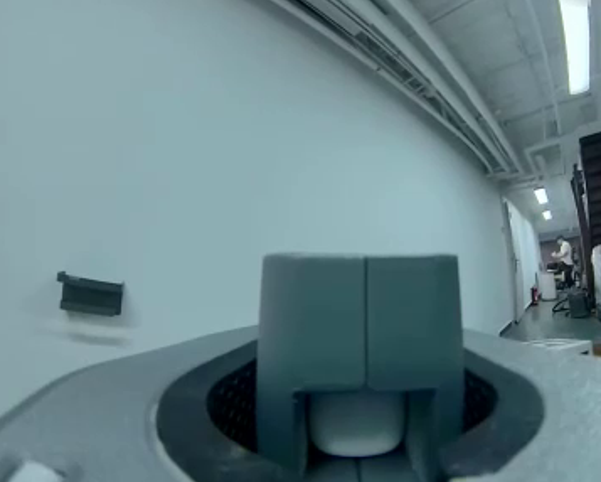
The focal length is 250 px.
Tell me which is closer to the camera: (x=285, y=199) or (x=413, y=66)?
(x=285, y=199)

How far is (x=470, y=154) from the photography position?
8.243ft

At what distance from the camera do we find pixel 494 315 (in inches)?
95.10

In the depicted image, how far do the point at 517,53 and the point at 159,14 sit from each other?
7.957ft

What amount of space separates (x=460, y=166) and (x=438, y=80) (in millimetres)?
1207

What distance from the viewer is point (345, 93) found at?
1301 millimetres

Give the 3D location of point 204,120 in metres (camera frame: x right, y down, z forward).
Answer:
(-0.366, -0.425, 0.860)

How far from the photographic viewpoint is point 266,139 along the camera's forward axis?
1.001 metres

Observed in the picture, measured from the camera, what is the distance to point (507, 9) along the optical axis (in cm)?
89.3

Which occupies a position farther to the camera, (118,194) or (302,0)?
(302,0)

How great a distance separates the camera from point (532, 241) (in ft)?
11.964

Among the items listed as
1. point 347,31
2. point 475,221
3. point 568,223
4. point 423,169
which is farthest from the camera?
point 568,223

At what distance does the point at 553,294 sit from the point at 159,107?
628.9cm

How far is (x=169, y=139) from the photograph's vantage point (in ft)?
2.599

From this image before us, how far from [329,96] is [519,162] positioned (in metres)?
2.920

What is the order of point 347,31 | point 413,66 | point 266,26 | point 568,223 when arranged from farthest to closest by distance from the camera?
point 568,223, point 413,66, point 347,31, point 266,26

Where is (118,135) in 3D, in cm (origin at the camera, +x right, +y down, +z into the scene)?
(-58.9, -30.3, 70.1)

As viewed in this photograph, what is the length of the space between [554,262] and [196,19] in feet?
19.752

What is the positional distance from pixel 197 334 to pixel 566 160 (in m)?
4.306

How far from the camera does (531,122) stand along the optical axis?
6.285ft

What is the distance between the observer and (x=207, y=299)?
84.1 centimetres

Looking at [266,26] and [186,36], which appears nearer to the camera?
[186,36]

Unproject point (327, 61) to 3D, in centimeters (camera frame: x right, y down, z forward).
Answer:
(12.2, -103.1, 123.9)
